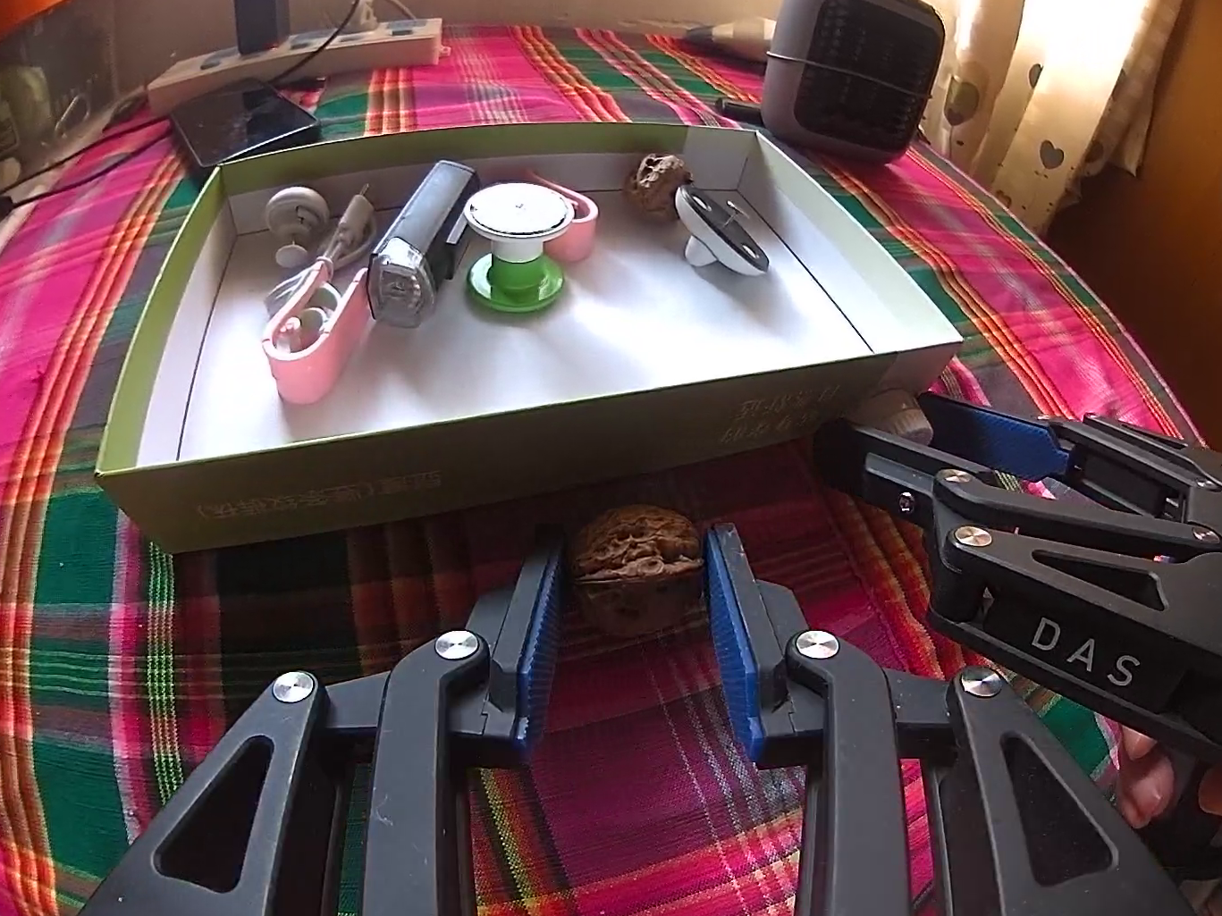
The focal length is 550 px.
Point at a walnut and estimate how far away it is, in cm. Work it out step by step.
Position in the image: (636, 573)
Edges: (573, 579), (702, 560)
Span in the image = sqrt((702 - 573)^2 + (579 - 560)^2) = 130 px
Actual span: about 2.7 cm
Depth = focal length * actual span / span in the image = 550 * 2.7 / 130 = 11.4 cm
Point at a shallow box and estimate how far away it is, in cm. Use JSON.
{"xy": [656, 363], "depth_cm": 17.2}
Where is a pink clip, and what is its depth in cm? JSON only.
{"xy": [308, 371], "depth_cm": 12.9}
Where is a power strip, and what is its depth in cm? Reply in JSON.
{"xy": [408, 40], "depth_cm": 31.9}
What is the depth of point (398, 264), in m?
0.143
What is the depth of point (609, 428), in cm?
12.1
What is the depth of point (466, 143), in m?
0.194
